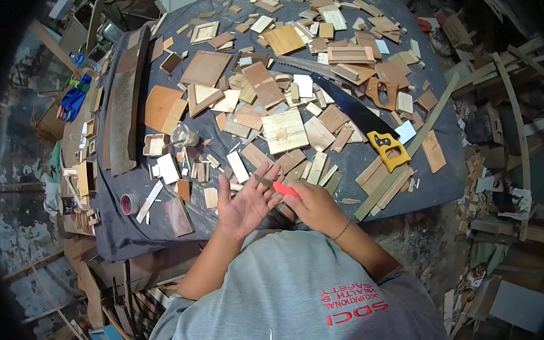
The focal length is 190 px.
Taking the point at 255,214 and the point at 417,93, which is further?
the point at 417,93

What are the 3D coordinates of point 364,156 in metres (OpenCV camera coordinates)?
(0.292, -0.045, 0.567)

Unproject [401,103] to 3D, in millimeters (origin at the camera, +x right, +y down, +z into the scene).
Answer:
(441, -237, 529)

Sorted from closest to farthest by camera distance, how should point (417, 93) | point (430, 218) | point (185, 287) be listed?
point (185, 287) < point (417, 93) < point (430, 218)

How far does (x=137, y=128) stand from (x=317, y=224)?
30.17 inches

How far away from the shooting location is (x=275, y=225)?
1.875 feet

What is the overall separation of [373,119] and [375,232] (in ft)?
3.331

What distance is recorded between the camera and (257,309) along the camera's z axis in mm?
197

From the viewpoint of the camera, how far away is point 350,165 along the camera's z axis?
57.0cm

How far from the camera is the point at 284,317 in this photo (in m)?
0.183

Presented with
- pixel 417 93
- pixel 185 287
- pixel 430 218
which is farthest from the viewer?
pixel 430 218

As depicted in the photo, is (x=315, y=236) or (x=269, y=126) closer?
(x=315, y=236)

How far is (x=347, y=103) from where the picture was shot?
0.570m

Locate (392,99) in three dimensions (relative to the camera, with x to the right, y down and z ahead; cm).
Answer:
(40.0, -24.6, 52.8)

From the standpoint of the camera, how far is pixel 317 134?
0.575 meters

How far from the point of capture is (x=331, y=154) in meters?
0.578

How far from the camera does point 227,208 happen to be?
35.0 centimetres

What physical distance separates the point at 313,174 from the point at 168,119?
1.782 feet

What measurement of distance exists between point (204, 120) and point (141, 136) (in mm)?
295

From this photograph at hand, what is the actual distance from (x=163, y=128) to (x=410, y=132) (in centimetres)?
87.5

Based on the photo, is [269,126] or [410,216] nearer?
[269,126]

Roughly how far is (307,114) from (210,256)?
0.483 meters

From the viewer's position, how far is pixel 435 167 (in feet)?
1.723
